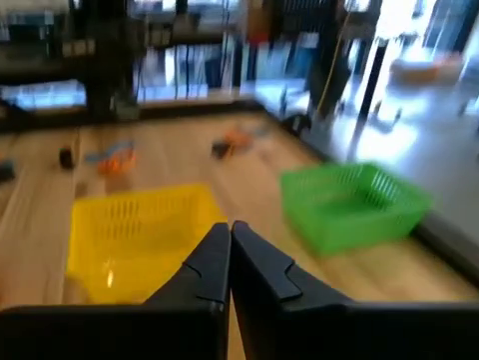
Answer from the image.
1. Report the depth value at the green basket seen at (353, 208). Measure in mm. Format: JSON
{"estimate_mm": 444}
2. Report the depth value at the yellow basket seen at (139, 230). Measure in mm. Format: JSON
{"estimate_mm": 387}
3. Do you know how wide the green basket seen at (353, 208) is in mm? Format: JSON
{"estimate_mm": 160}
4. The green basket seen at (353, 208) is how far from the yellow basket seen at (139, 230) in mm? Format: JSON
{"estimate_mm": 289}
